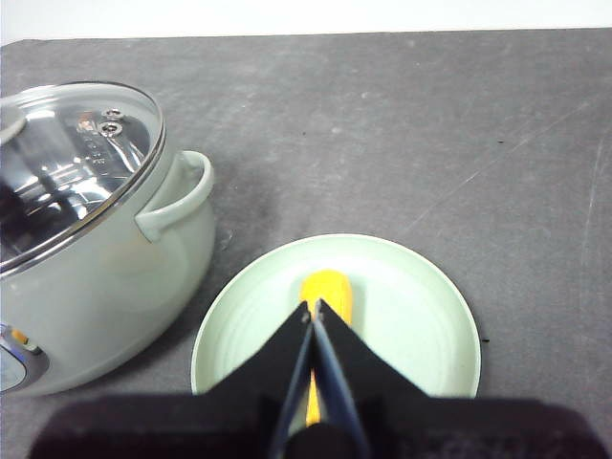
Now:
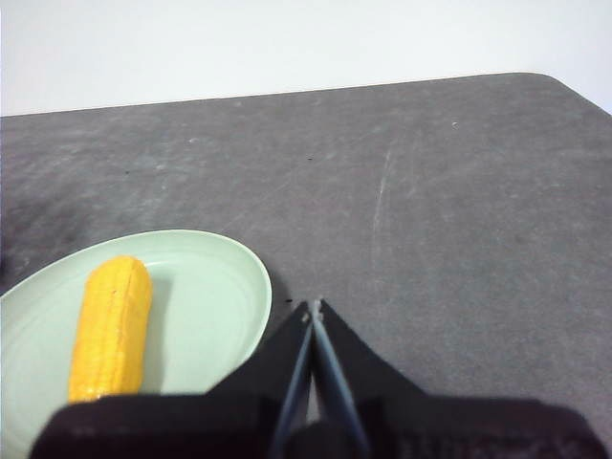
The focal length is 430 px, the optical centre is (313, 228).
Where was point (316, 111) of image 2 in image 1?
[506, 65]
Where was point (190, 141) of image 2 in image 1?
[363, 96]
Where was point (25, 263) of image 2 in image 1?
[229, 236]
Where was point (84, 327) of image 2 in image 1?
hidden
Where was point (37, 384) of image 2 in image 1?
hidden
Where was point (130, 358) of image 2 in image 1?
hidden
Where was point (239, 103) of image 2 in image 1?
[412, 42]
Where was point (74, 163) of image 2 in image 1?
[252, 114]
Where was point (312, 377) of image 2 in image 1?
on the gripper
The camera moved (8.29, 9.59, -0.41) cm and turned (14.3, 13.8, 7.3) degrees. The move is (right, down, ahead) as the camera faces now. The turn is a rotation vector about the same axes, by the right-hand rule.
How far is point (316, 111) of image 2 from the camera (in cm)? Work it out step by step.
In image 1: (506, 65)
Lens distortion: small
With the camera's turn undone = (506, 65) rotated by (-14.3, -13.8, -7.3) degrees = (371, 172)
Parallax in y = 172 - 111 = 61 px
Pixels from centre = 172 - 228 = -56 px
Depth = (focal length · move down - pixels from centre · move ahead) / parallax = (430 · 9.59 - (-56) · (-0.41)) / 61 = (4123.7 - 22.96) / 61 = 4100.74 / 61 = 67.2 cm
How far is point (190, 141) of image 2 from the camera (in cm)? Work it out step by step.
In image 1: (363, 96)
Lens distortion: small
With the camera's turn undone = (363, 96) rotated by (-14.3, -13.8, -7.3) degrees = (249, 209)
Parallax in y = 209 - 141 = 68 px
Pixels from centre = 209 - 228 = -19 px
Depth = (focal length · move down - pixels from centre · move ahead) / parallax = (430 · 9.59 - (-19) · (-0.41)) / 68 = (4123.7 - 7.79) / 68 = 4115.91 / 68 = 60.5 cm
